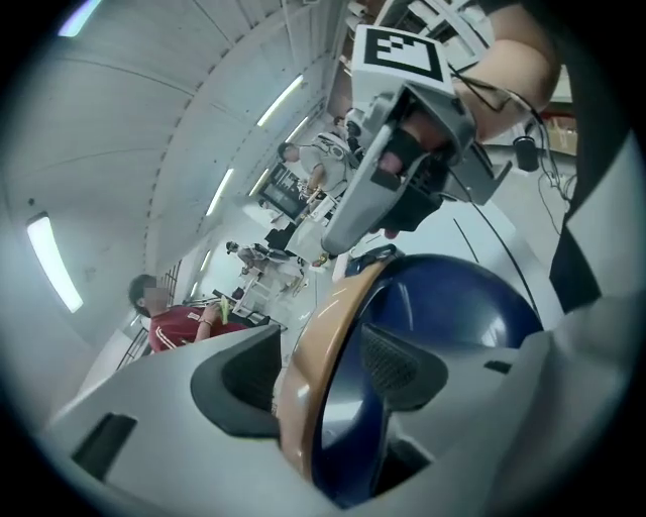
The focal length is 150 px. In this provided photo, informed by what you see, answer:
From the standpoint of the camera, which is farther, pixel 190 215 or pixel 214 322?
pixel 190 215

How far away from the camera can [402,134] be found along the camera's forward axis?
0.079 metres

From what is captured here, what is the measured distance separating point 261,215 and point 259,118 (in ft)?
10.311

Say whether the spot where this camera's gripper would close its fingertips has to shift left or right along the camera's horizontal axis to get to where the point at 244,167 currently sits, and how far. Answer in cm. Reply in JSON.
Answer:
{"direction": "left", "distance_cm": 225.1}

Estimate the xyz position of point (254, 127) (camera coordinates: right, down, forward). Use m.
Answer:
(-1.499, -2.838, 2.685)

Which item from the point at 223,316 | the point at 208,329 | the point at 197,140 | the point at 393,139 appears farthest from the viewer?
the point at 197,140

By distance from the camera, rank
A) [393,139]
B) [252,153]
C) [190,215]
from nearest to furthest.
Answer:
[393,139], [190,215], [252,153]

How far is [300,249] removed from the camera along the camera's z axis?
1594mm

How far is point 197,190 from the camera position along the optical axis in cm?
248.4

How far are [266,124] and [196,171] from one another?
2.167m

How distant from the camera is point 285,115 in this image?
3.345 metres

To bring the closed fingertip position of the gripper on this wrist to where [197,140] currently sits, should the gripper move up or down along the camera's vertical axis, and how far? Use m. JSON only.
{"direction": "up", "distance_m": 1.730}

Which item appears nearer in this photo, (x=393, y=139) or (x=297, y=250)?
(x=393, y=139)

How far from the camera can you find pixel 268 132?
3.448 meters

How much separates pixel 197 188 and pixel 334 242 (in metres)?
3.677

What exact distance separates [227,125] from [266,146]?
2.512 metres

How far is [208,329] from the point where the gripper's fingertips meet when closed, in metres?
0.961

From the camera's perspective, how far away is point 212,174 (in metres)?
2.630

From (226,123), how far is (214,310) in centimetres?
290.6

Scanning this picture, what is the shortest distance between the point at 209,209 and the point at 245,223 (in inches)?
75.82

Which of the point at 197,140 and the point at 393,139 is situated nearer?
the point at 393,139

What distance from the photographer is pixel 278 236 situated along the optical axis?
9.822 ft

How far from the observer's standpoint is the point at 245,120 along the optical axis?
2204mm

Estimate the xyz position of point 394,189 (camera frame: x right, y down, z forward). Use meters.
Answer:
(0.049, -0.043, 0.092)

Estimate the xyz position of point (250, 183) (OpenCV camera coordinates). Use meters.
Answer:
(-2.459, -2.451, 4.754)

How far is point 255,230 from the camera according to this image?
4832 mm

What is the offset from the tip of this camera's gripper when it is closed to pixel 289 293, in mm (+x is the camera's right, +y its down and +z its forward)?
(-717, 821, 3129)
